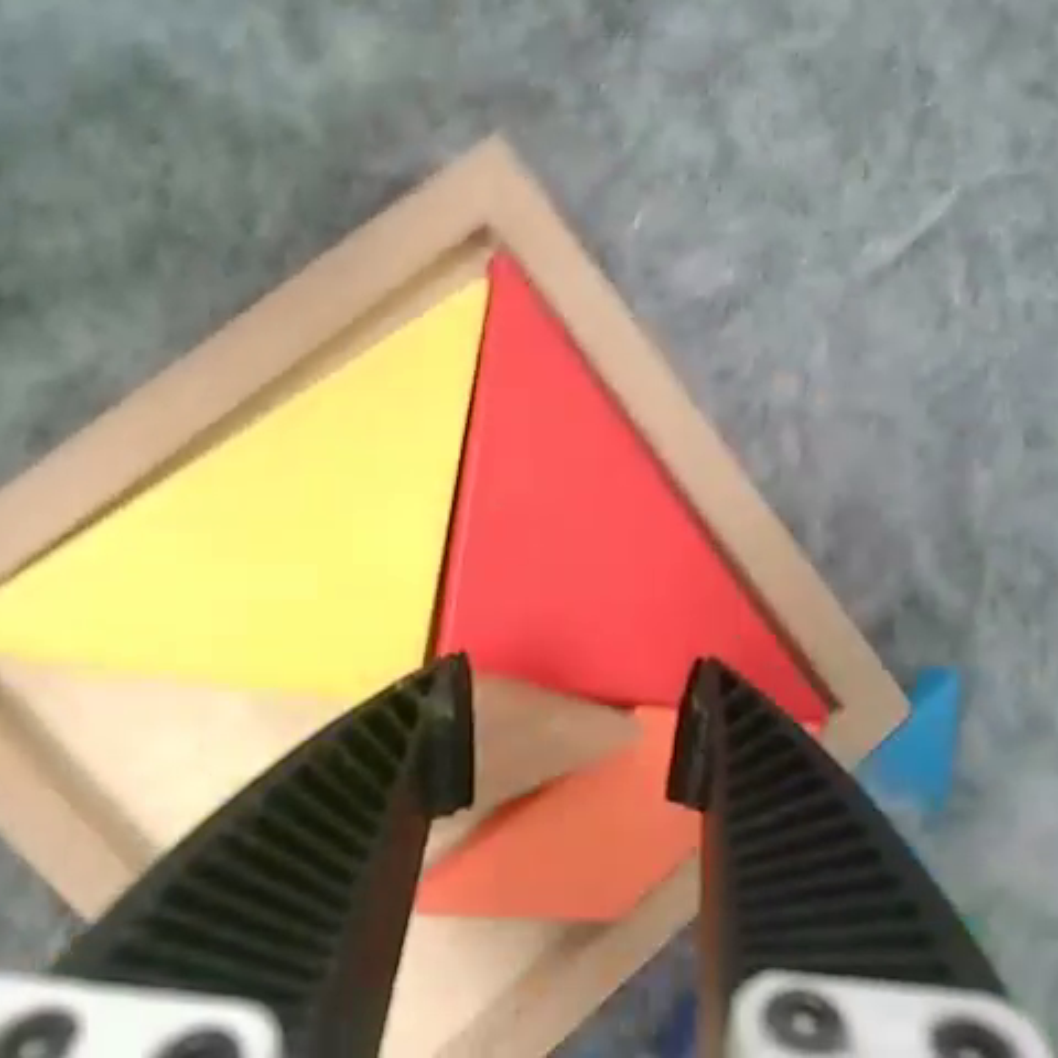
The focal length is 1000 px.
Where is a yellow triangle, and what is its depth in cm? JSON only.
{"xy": [276, 563], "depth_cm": 15.0}
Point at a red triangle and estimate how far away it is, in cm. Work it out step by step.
Position in the image: (589, 585)
Endpoints: (438, 642), (668, 482)
Apparent size = sqrt((668 - 438)^2 + (642 - 482)^2) = 280 px
Physical size ≈ 4.6 cm
Depth = focal length * physical size / apparent size = 1000 * 4.6 / 280 = 16.4 cm
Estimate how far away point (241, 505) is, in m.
0.149
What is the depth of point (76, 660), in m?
0.144
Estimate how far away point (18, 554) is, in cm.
14.3
